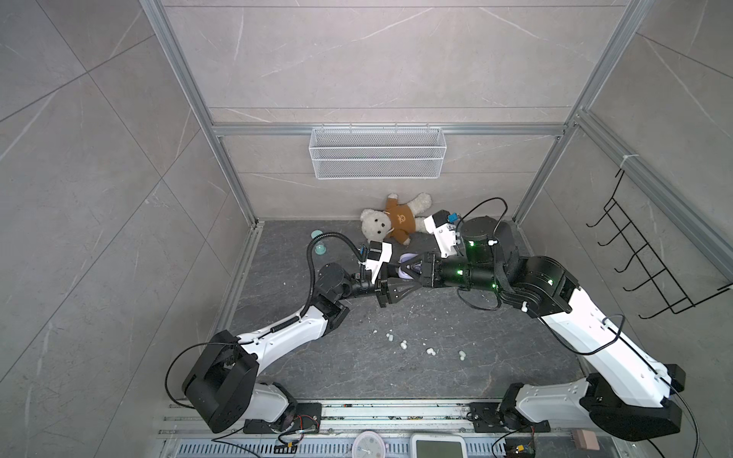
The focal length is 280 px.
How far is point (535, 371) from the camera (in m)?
0.834
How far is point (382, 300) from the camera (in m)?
0.601
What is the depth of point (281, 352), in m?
0.508
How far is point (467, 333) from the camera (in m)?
0.908
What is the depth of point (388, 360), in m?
0.854
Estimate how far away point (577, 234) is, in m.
0.944
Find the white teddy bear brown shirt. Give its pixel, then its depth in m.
(376, 225), 1.089 m
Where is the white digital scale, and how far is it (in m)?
(439, 445), 0.681 m
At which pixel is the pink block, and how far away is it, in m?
(585, 439), 0.701 m
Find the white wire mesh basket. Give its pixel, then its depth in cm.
(331, 151), 91.9 cm
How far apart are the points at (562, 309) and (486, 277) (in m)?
0.110
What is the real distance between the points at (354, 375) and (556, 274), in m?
0.631
